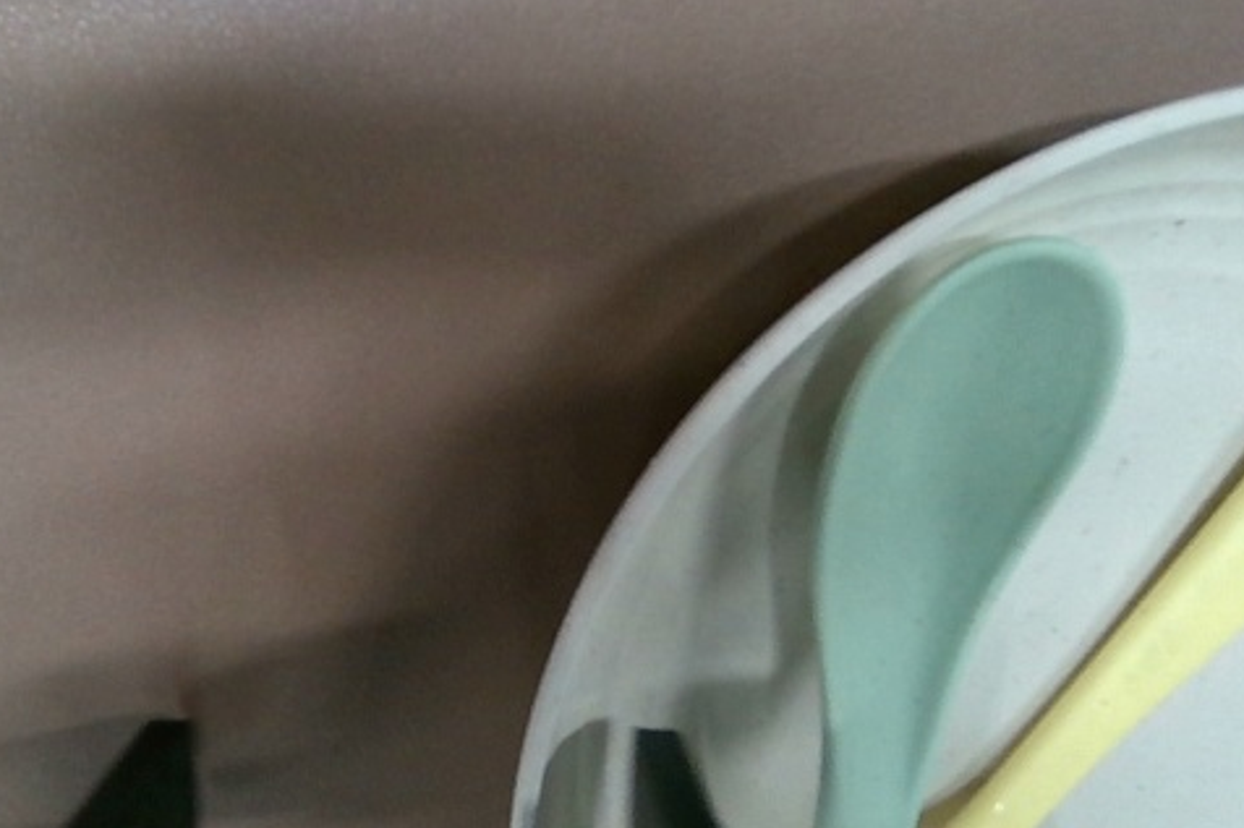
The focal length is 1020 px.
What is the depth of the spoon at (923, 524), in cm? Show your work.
Physical span ≈ 8.1 cm
Endpoints: (826, 757), (1043, 239)
Span in the image = √((1043 - 826)² + (757 - 239)²) = 562 px
Distance from the camera = focal length · physical span / span in the image = 1020 · 8.1 / 562 = 14.7 cm
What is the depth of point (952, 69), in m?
0.138
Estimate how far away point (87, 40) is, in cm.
12.1
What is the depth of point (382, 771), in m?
0.163
